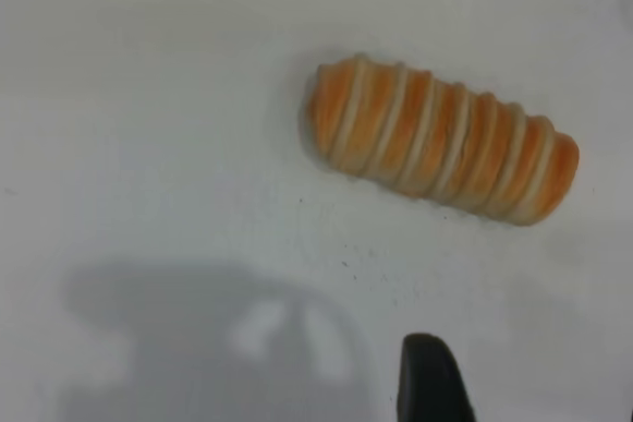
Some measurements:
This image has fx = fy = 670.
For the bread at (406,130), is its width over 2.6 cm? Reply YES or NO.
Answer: YES.
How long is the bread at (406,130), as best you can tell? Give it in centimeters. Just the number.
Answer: 13.1
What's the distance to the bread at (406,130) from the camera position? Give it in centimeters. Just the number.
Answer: 30.1
